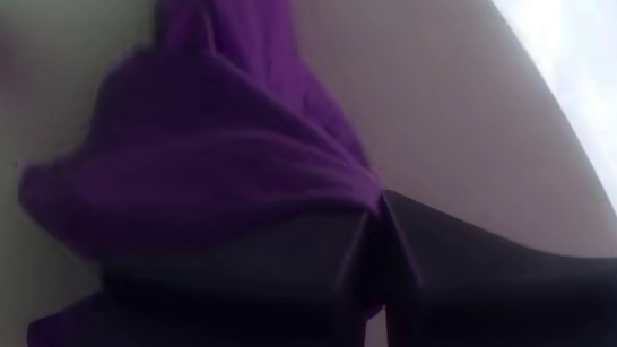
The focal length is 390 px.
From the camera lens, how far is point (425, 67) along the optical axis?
376 mm

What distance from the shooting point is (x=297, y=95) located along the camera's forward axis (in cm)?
31.2

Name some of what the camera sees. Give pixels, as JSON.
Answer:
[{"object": "t-shirt", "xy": [210, 146]}]

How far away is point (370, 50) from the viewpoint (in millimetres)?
372

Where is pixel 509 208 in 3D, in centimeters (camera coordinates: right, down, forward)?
(19.1, 4.0, 34.2)

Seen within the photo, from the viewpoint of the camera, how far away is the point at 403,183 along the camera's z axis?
0.334 m

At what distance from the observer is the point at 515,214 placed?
1.120 feet

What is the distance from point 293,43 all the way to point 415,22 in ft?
0.486

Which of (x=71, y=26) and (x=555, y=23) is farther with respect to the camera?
(x=555, y=23)

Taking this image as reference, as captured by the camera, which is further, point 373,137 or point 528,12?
point 528,12

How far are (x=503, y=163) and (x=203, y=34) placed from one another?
30.5 centimetres

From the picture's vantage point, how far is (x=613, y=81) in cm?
46.7

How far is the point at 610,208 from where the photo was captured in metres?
0.362

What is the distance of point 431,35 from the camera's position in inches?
15.39

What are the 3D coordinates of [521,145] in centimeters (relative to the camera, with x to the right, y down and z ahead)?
(22.4, -2.4, 36.7)

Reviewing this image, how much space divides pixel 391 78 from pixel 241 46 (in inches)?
6.13

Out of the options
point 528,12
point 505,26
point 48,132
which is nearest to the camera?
point 48,132

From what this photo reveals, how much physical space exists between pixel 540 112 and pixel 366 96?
8.40 inches
